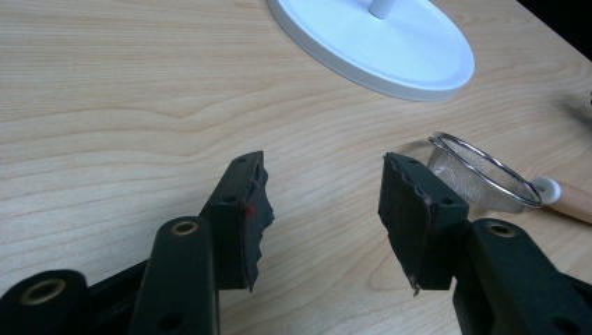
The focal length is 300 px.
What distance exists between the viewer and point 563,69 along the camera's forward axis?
0.40 m

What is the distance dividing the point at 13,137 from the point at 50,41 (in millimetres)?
66

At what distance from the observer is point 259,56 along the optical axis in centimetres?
21.1

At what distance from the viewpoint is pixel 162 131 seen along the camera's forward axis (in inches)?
6.04

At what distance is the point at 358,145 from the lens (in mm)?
192

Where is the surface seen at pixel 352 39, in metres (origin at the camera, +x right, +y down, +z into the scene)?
(0.046, -0.104, 0.246)

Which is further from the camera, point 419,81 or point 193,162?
point 419,81

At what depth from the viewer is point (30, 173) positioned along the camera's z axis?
12.3 cm

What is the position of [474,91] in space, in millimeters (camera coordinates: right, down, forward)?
(167, -72, 283)

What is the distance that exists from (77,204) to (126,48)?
0.335 ft

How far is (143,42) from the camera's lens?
0.18 m

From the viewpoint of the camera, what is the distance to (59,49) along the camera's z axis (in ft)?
0.53

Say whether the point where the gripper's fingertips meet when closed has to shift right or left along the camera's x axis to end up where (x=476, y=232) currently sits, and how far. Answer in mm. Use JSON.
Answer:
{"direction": "right", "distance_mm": 31}

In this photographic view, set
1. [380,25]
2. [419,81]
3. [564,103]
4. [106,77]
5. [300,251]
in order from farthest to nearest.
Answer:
[564,103] → [380,25] → [419,81] → [106,77] → [300,251]

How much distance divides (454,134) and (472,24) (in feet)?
0.79

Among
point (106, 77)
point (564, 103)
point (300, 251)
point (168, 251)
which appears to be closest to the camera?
point (168, 251)

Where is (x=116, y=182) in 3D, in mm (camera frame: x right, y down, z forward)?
(-79, 6, 132)

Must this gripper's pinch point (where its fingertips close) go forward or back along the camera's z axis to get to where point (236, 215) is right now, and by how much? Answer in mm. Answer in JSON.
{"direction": "back", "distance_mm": 38}

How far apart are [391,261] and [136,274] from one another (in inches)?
4.84

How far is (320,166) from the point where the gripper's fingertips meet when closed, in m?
0.06

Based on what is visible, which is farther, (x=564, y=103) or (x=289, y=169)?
(x=564, y=103)

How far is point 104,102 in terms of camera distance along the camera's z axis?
0.499 feet

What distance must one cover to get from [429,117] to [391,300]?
149 mm

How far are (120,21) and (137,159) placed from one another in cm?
10.5

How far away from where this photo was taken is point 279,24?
0.24 metres

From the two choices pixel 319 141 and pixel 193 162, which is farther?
pixel 319 141

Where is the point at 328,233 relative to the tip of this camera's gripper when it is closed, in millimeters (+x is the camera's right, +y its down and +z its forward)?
(6, 31, 39)
